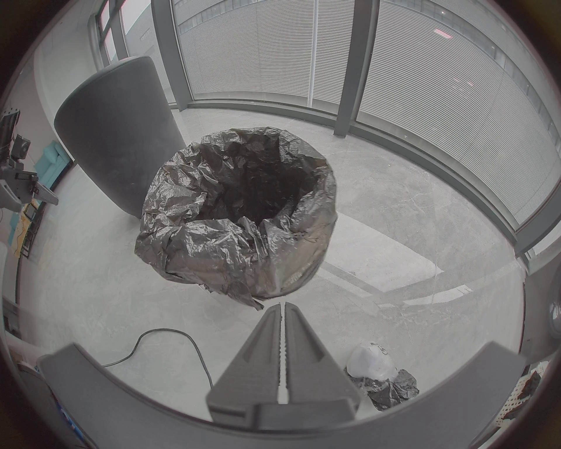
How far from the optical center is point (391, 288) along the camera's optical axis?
29.8 centimetres

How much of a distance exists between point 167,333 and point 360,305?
0.451 m

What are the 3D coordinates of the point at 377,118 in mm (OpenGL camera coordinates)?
(495, 539, -592)

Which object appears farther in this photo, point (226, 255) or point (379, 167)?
point (379, 167)

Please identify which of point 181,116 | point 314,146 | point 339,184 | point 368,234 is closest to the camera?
point 368,234

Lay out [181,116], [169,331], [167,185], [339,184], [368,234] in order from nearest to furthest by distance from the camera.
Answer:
1. [167,185]
2. [169,331]
3. [368,234]
4. [339,184]
5. [181,116]

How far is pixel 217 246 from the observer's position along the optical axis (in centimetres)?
10.3

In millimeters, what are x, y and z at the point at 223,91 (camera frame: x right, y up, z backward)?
(-449, 1048, -904)

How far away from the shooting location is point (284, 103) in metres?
0.798

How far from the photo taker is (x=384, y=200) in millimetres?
438

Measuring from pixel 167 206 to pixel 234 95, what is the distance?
1249mm

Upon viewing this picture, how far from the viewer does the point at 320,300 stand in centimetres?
30.7

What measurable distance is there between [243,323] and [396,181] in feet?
2.248

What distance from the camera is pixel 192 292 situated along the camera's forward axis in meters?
0.313

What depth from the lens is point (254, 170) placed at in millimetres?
232

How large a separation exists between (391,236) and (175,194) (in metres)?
0.490

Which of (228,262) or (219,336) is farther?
(219,336)

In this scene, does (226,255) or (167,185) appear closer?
(226,255)

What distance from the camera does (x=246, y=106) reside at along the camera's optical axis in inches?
34.17

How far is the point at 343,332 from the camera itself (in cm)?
25.8

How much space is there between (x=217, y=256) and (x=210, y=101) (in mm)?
1490

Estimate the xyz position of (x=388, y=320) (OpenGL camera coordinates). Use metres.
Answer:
(0.244, -0.216, -0.259)

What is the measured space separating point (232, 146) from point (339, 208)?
0.343 m
